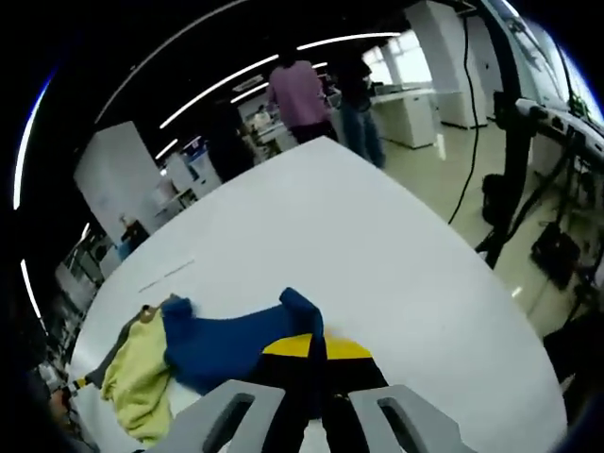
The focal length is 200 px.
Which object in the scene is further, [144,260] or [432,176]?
[432,176]

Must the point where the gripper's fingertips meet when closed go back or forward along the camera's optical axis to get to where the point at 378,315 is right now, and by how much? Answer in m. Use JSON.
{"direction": "forward", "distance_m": 0.034}

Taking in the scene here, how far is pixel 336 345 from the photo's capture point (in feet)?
0.30

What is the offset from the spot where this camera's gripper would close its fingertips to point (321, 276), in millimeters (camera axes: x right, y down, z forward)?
(-1, -17, 97)

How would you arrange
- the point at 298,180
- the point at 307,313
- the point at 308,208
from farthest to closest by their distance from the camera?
the point at 298,180
the point at 308,208
the point at 307,313

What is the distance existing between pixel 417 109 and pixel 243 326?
291.2cm

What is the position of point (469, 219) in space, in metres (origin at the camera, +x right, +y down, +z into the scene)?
(1.163, -0.173, 1.138)

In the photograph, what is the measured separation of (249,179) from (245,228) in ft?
1.26

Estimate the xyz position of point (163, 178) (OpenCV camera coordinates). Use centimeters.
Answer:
(-197.8, -85.4, 202.6)

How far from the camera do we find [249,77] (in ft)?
13.82

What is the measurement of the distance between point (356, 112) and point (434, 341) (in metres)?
2.11

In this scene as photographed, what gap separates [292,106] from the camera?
157.0cm

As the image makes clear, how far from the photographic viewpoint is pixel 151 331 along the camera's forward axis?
253 millimetres

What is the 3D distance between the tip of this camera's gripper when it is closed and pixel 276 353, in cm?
5.2

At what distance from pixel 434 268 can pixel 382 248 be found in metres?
0.07

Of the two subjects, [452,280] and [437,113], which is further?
[437,113]

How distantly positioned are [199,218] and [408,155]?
8.118ft

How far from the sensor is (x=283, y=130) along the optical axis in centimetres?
199.1

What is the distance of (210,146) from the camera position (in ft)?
5.19

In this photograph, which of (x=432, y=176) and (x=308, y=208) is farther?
(x=432, y=176)

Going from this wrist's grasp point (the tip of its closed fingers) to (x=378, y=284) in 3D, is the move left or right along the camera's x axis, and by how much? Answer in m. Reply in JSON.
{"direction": "right", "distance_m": 0.054}

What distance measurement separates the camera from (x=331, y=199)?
0.34 meters

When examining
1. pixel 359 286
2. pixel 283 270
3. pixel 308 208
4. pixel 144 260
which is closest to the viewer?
pixel 359 286

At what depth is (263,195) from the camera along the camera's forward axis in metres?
0.50

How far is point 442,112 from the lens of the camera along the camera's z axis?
2.50 m

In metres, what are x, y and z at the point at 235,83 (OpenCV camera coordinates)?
(-2.226, -4.627, 4.104)

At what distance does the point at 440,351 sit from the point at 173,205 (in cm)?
339.3
